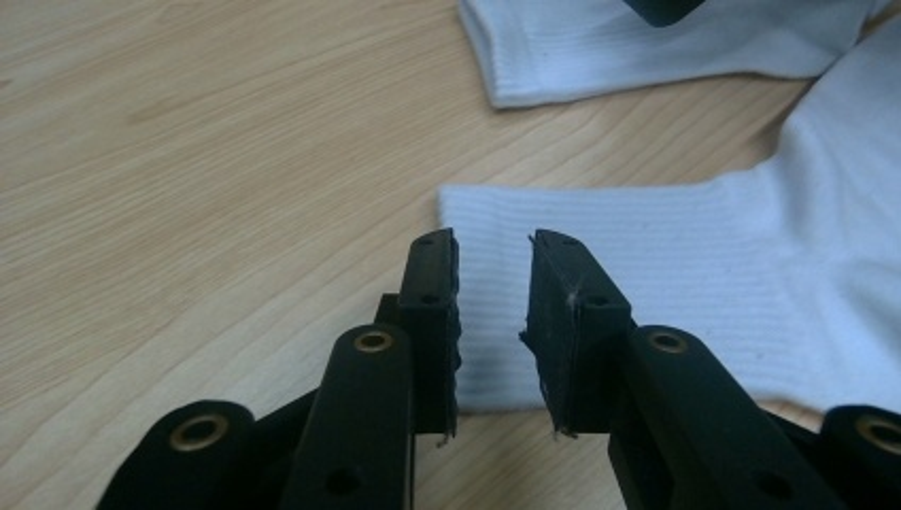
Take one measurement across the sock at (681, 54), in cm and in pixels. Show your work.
Real size ≈ 15.0 cm
Edge pixels: (477, 54), (842, 54)
Size in the image = 842 − 477 = 365 px
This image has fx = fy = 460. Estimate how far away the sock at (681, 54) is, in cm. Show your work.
Distance = focal length × real size ÷ size in the image = 460 × 15.0 ÷ 365 = 18.9 cm
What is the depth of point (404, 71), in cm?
19.0
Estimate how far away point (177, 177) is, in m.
0.166
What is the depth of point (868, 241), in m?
0.144
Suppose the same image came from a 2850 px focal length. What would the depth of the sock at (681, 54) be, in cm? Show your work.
Distance = focal length × real size ÷ size in the image = 2850 × 15.0 ÷ 365 = 117.1 cm
